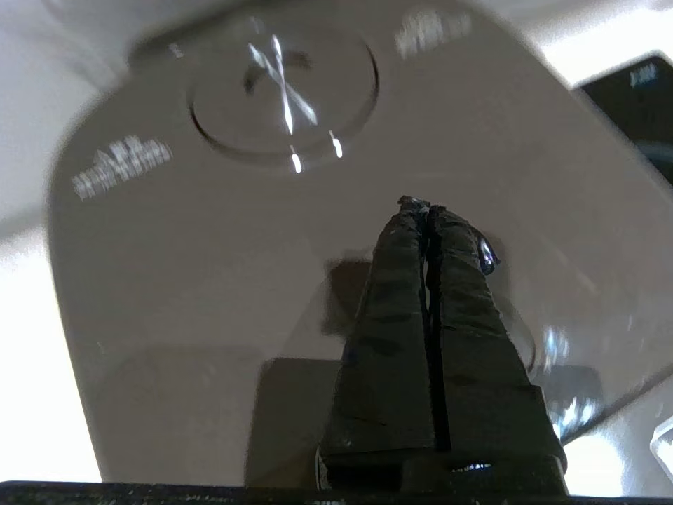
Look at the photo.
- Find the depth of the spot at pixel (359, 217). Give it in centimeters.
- 18.7 centimeters
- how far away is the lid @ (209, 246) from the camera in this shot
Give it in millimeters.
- 190 millimeters
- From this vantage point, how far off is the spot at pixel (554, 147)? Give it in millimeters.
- 186 millimeters
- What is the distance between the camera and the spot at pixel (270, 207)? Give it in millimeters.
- 194 millimeters
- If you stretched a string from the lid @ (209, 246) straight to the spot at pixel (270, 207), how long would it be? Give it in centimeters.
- 2.9 centimeters
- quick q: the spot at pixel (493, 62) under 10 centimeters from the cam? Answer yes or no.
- no
